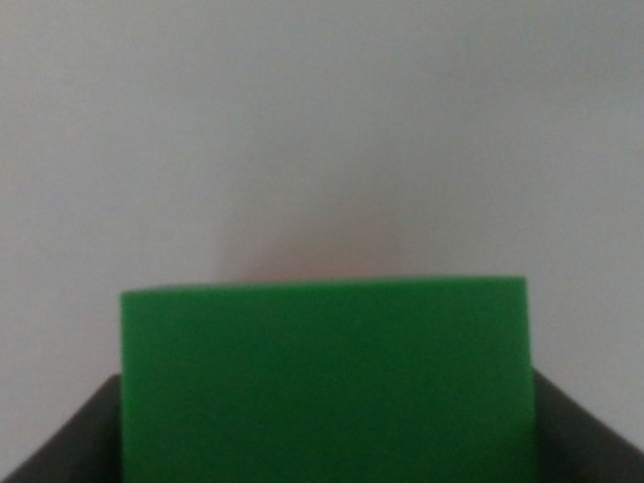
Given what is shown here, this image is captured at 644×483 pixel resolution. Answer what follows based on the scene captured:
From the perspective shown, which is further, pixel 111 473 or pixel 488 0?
pixel 488 0

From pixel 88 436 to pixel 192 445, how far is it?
14 mm

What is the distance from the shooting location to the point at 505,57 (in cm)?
20.0

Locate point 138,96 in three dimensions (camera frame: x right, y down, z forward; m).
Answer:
(-0.047, -0.037, 0.195)

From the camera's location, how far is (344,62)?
0.198m

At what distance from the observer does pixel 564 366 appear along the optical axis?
196 mm

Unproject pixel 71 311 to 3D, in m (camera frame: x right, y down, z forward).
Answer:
(-0.063, 0.018, 0.192)

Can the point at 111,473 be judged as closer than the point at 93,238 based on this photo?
Yes

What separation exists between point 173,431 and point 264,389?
0.044ft

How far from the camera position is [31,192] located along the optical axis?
19.3 cm

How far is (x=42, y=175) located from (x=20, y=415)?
61 millimetres

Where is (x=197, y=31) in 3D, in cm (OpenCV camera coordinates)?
(-3.2, -5.5, 19.7)

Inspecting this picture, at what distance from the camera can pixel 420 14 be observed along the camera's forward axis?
0.200 m

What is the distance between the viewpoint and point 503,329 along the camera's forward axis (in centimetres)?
18.7

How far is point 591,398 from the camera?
19.6cm

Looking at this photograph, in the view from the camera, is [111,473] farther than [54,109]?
No

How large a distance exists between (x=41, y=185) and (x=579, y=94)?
5.56 inches

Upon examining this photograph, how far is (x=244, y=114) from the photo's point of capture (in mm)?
196

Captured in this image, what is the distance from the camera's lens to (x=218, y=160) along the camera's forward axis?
0.195m

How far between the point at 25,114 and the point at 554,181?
137 mm

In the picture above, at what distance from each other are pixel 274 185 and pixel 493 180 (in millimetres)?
57
